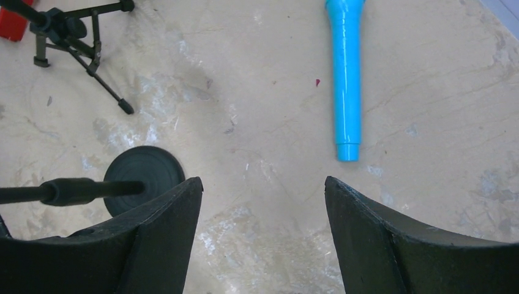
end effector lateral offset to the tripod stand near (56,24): Left by 22.7 cm.
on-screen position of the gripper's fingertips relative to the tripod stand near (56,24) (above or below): Below.
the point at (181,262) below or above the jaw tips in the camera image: Below.
